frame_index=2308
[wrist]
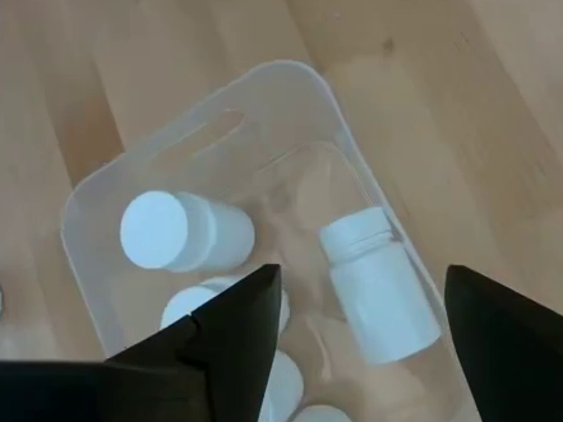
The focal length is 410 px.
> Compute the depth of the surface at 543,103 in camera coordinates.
Around 21.7 centimetres.
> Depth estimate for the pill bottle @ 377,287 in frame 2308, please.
Around 19.1 centimetres.
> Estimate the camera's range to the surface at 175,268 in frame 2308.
Around 19.0 centimetres.
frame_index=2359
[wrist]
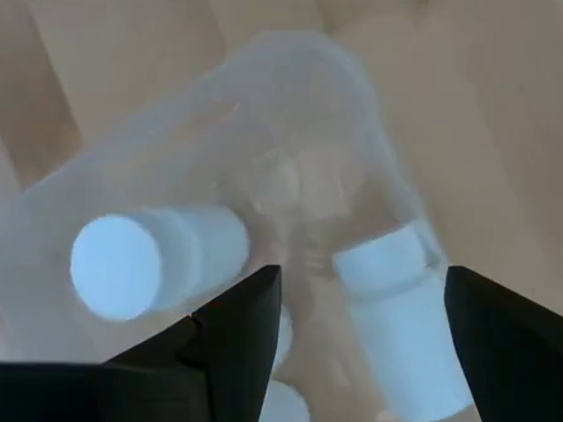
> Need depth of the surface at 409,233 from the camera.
Around 16.0 centimetres.
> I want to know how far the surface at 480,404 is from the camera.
Around 8.2 centimetres.
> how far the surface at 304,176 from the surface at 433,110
Around 6.7 centimetres.
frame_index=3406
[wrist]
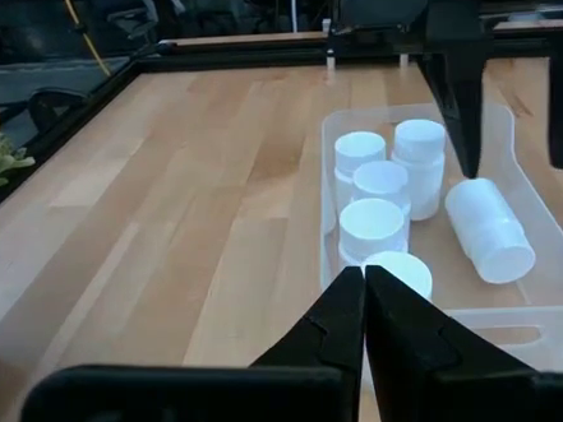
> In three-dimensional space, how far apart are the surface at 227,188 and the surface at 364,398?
Around 23.7 centimetres.
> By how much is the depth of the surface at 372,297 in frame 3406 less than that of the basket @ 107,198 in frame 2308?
11.1 centimetres.
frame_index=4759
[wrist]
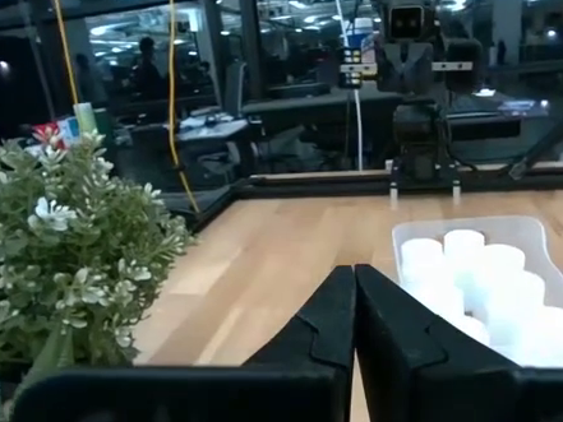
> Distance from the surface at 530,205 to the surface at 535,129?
Around 49.8 centimetres.
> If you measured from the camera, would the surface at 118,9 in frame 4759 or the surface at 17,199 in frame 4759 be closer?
The surface at 17,199 in frame 4759.
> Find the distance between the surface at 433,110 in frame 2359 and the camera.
Around 18.6 centimetres.
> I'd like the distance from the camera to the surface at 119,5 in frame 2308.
Around 30.3 centimetres.
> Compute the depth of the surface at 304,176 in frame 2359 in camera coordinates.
Around 20.0 centimetres.
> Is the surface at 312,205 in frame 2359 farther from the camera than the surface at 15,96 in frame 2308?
No.
